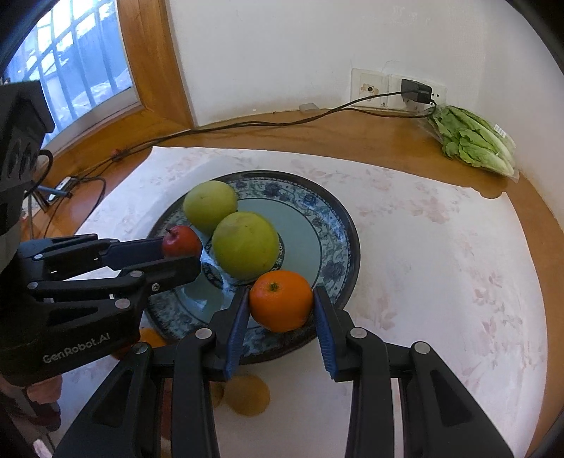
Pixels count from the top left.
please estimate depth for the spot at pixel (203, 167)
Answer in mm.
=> 271
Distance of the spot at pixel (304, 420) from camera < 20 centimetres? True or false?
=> true
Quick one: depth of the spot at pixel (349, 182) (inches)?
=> 8.9
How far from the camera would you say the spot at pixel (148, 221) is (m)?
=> 0.210
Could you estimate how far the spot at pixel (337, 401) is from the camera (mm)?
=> 102
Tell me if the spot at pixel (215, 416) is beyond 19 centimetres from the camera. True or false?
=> false
